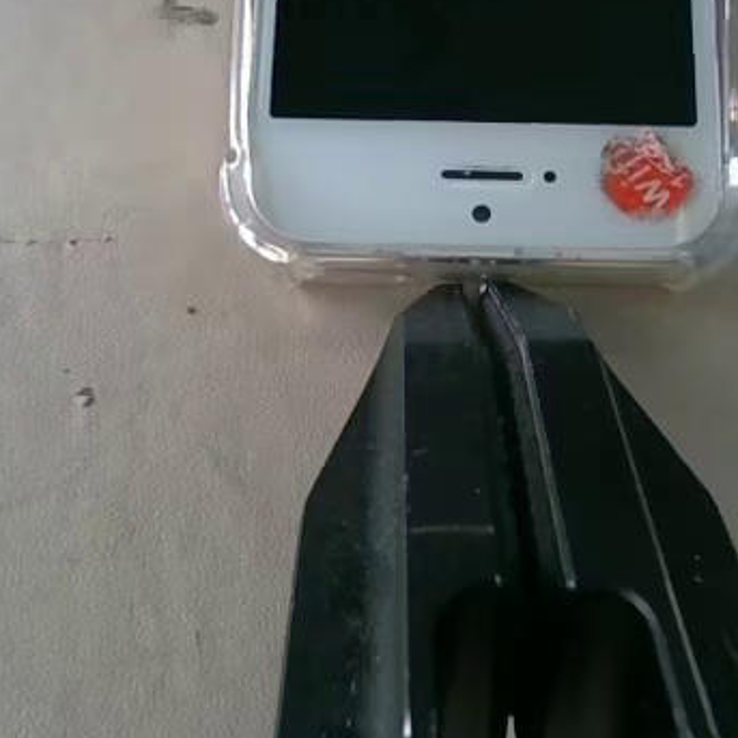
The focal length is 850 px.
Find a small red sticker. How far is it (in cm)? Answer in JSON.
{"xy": [644, 173], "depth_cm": 10.0}
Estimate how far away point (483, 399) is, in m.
0.07
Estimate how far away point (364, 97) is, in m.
0.10
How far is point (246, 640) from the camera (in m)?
0.09
